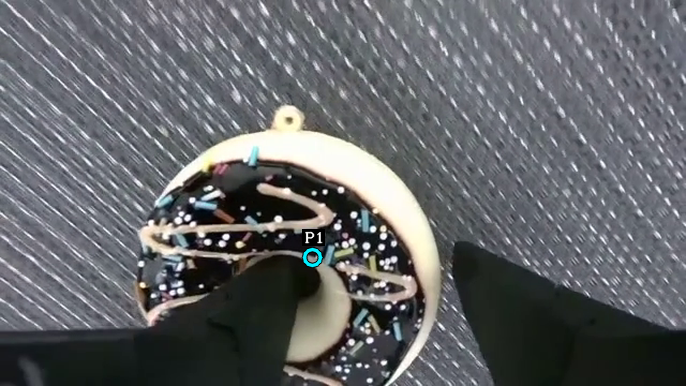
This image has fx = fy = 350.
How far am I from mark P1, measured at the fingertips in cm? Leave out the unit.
3.0

